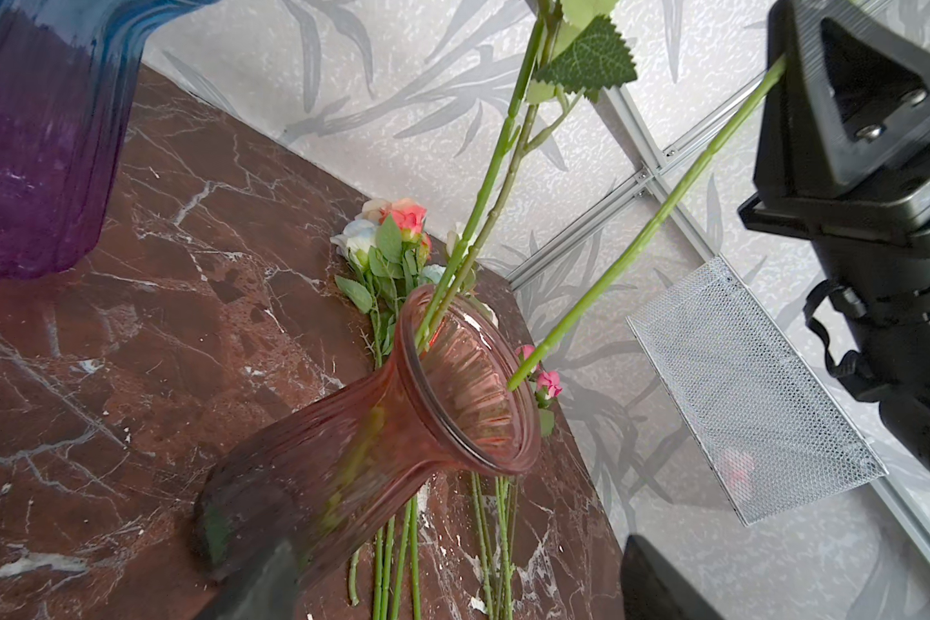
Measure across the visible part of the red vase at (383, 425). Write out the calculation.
Real span ~ 22.0 cm
Endpoints: (196, 522), (515, 358)
Span in the image = sqrt((515 - 196)**2 + (522 - 358)**2) = 359 px
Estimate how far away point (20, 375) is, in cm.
25.9
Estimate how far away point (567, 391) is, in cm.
94.0
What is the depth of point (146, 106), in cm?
45.0
